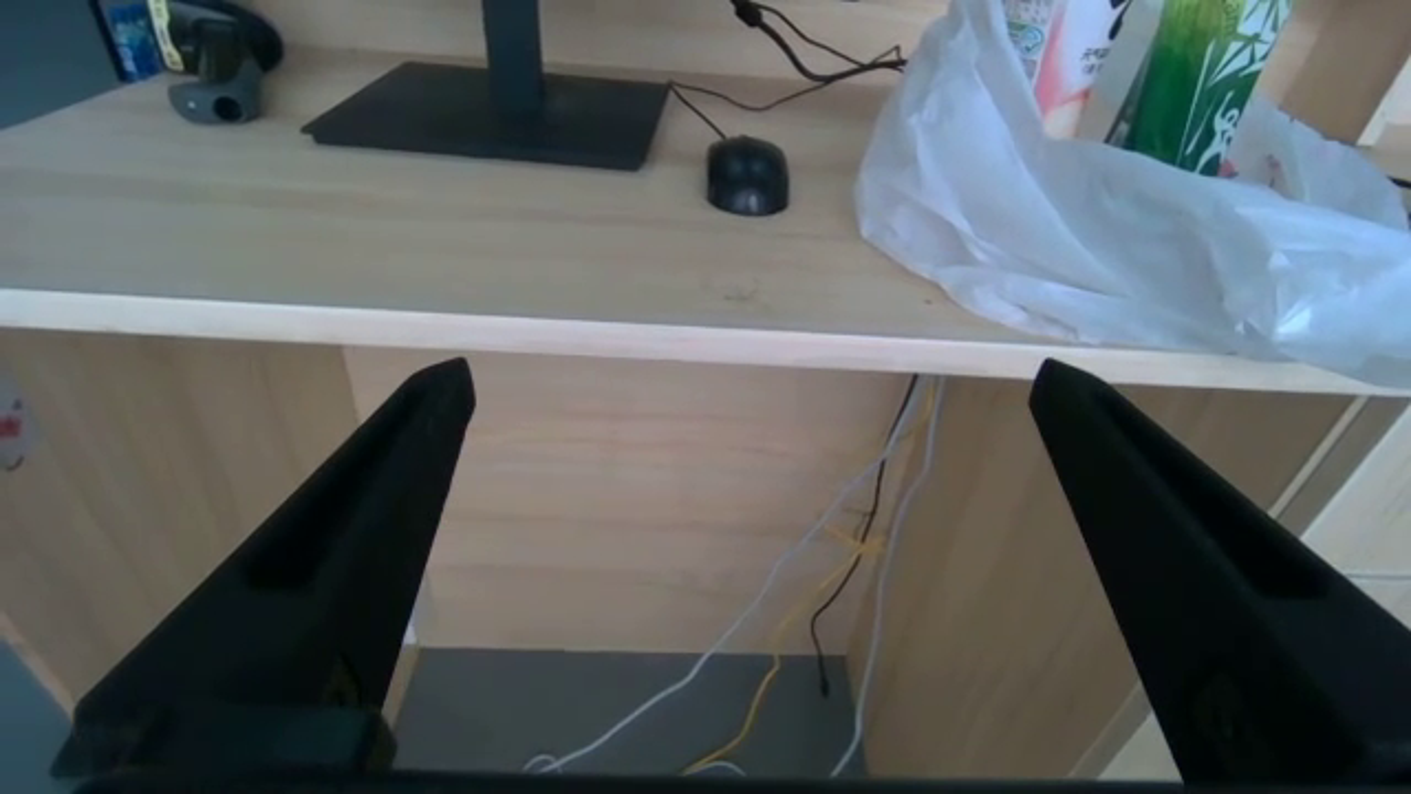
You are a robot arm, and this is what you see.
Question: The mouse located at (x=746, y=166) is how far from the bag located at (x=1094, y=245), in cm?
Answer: roughly 20.5 cm

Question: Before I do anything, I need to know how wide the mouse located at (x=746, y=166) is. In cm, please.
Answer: roughly 4.9 cm

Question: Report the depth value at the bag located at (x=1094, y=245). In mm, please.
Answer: roughly 312 mm

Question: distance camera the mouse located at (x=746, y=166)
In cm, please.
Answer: roughly 43.4 cm

